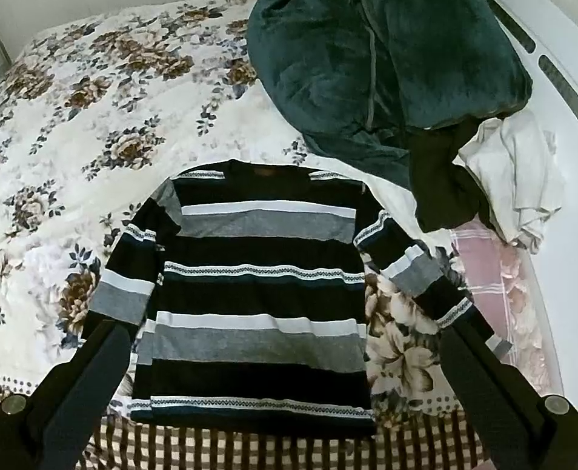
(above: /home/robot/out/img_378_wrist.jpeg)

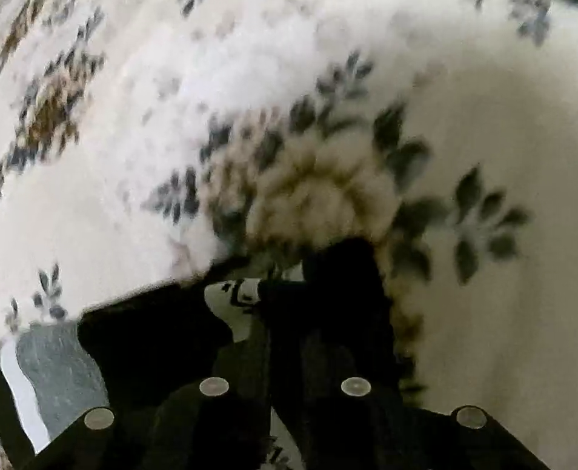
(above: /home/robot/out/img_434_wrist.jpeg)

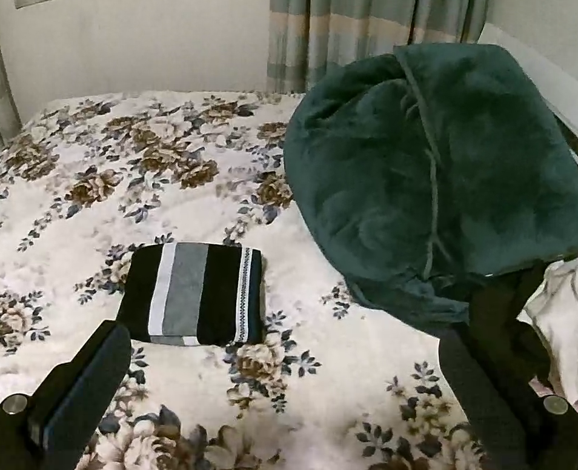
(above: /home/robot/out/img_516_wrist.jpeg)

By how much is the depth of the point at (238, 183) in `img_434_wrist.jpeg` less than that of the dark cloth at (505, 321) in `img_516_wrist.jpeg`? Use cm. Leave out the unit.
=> 53.3
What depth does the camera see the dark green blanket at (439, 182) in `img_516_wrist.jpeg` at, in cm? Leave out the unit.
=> 84.1
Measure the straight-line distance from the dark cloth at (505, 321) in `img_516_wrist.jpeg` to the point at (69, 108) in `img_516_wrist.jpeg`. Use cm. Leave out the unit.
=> 175.6
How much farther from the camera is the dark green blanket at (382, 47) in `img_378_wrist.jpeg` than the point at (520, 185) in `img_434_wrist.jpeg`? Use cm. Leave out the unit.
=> 75.3
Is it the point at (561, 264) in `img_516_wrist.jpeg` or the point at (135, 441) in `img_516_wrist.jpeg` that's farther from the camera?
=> point at (561, 264) in `img_516_wrist.jpeg`
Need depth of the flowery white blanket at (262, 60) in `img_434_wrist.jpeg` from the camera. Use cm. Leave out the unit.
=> 21.1
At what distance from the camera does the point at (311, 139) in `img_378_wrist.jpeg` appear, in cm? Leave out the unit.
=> 96.1
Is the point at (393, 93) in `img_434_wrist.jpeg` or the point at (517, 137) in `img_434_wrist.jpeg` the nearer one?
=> point at (517, 137) in `img_434_wrist.jpeg`
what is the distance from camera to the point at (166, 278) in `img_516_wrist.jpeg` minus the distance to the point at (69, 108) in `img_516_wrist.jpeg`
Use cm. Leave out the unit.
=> -55.6
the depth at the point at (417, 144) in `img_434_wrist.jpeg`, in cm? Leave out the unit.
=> 16.8
